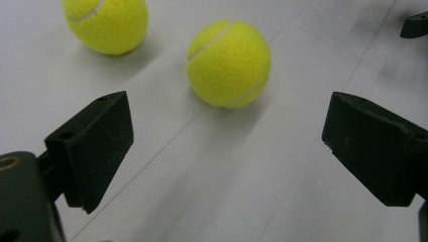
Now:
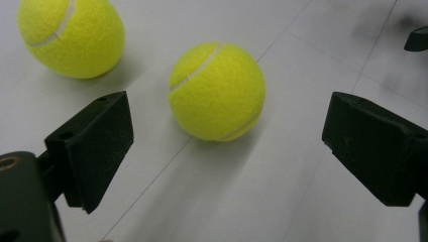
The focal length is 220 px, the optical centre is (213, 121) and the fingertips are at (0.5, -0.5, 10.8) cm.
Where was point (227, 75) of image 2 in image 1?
[239, 43]
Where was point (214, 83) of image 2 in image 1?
[228, 50]
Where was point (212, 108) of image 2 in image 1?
[225, 71]
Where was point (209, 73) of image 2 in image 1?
[224, 41]
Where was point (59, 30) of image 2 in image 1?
[97, 7]
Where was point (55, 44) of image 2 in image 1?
[93, 19]
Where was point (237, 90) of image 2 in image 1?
[247, 56]
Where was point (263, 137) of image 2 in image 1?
[269, 110]
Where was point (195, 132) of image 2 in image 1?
[209, 95]
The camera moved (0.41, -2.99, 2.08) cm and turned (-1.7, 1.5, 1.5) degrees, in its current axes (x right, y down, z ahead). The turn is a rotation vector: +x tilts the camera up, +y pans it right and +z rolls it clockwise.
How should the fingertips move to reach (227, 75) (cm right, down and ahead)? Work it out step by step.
In image 1: (239, 43)
Lens distortion: small
Corrected for the turn = (239, 43) rotated by (1.7, -1.5, -1.5) degrees = (231, 35)
Shift in y = 35 - 75 = -40 px
Pixels from centre = 35 - 121 = -86 px
Depth = (focal length × move down - pixels from centre × move ahead) / shift = (220 × (-2.99) - (-86) × 2.08) / (-40) = (-657.8 - (-178.88)) / (-40) = -478.92 / (-40) = 12.0 cm
Right of the camera = (x - centre x) × depth / focal length = (227 - 213) × 12.0 / 220 = 0.8 cm
Down from the camera = (y - centre y) × depth / focal length = (75 - 121) × 12.0 / 220 = -2.5 cm
From the fingertips = (right, down, depth) - fingertips = (0.8, -2.5, 12.0) - (0.5, -0.5, 10.8) = (0.3, -2.0, 1.2) cm
Would the fingertips close on that exact spot? no
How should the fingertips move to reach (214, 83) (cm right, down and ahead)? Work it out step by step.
In image 1: (228, 50)
Lens distortion: small
Corrected for the turn = (228, 50) rotated by (1.7, -1.5, -1.5) degrees = (220, 43)
Shift in y = 43 - 83 = -40 px
Pixels from centre = 43 - 121 = -78 px
Depth = (focal length × move down - pixels from centre × move ahead) / shift = (220 × (-2.99) - (-78) × 2.08) / (-40) = (-657.8 - (-162.24)) / (-40) = -495.56 / (-40) = 12.4 cm
Right of the camera = (x - centre x) × depth / focal length = (214 - 213) × 12.4 / 220 = 0.1 cm
Down from the camera = (y - centre y) × depth / focal length = (83 - 121) × 12.4 / 220 = -2.1 cm
From the fingertips = (right, down, depth) - fingertips = (0.1, -2.1, 12.4) - (0.5, -0.5, 10.8) = (-0.4, -1.6, 1.6) cm
Would the fingertips close on that exact spot? no
